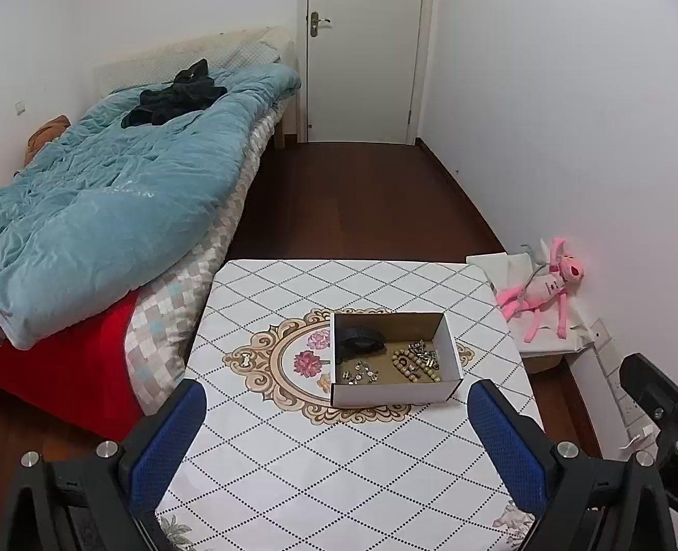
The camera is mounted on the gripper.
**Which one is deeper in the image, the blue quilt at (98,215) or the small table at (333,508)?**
blue quilt

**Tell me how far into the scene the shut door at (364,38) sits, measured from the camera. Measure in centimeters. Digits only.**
179.9

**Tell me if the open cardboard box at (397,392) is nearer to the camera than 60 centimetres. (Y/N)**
Y

